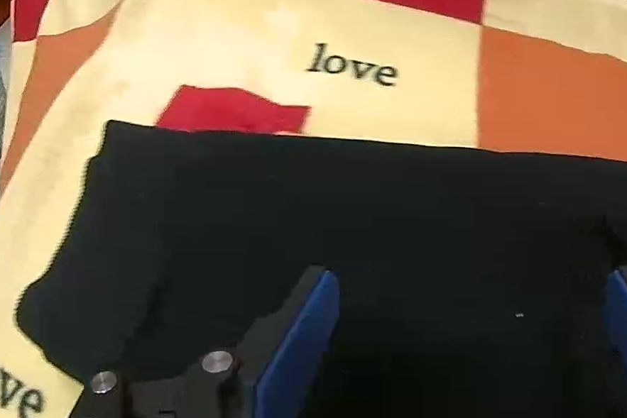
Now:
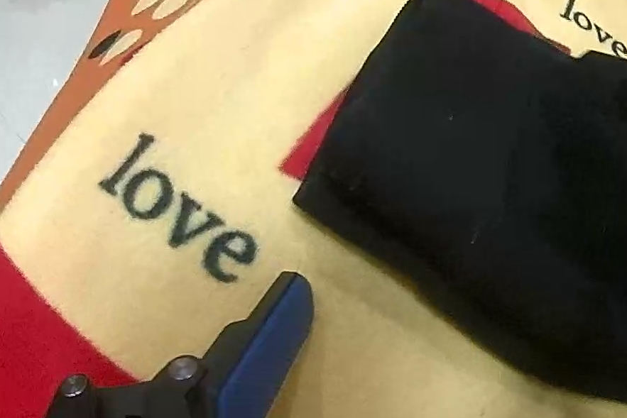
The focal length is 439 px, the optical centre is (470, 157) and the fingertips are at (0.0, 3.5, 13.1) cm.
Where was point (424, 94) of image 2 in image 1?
[86, 254]
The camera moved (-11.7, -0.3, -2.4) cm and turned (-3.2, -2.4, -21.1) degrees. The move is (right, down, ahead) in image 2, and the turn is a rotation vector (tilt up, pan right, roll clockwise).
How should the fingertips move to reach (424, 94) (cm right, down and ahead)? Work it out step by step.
Same point in image 1: (86, 254)
Lens distortion: too large to triangulate
Depth by eye ≈ 13.6 cm
Right of the camera = (x - centre x) × depth / focal length = (424 - 470) × 13.6 / 439 = -1.4 cm
Down from the camera = (y - centre y) × depth / focal length = (94 - 157) × 13.6 / 439 = -2.0 cm
Offset = (right, down, depth) - fingertips = (-1.4, -2.0, 13.6) - (0.0, 3.5, 13.1) = (-1.4, -5.5, 0.5) cm
If I closed now, would that point be between the fingertips? no
